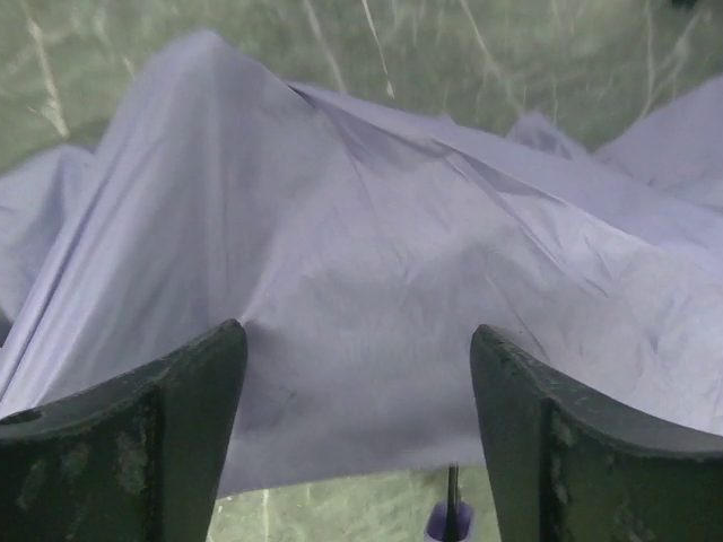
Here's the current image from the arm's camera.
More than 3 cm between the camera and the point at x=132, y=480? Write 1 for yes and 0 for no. 1
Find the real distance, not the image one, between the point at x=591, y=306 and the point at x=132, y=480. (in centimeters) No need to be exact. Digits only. 14
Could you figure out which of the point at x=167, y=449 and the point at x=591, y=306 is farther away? point at x=591, y=306
